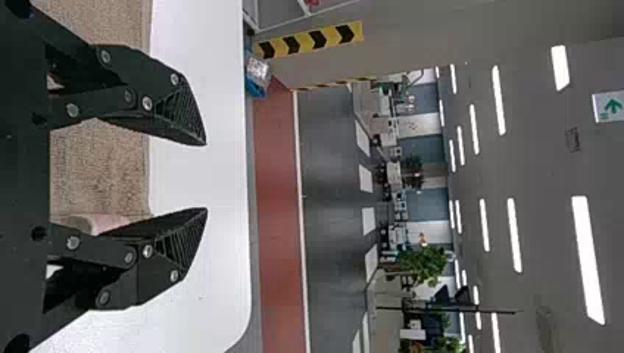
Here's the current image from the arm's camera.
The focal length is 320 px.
[request] Of pixel column 458, row 118 and pixel column 259, row 81, which is a longer way from the camera?
[reply] pixel column 458, row 118
[request] distance pixel column 517, row 333 and pixel column 255, row 249
I need it in feet.
[reply] 19.4
[request] Pixel column 259, row 81 to pixel column 236, row 93, how far (feet)?
[reply] 5.8
[request] Camera distance of pixel column 517, row 333 (feet)?
[reply] 19.0
[request] Camera-to-pixel column 236, row 93 range (feet)?
[reply] 1.4
[request] Work out how far pixel column 284, row 308 is from the camera's viewpoint. I need it in feet.
[reply] 8.8
[request] For this image, determine the depth of pixel column 325, row 112. I need it in feet.
[reply] 14.9
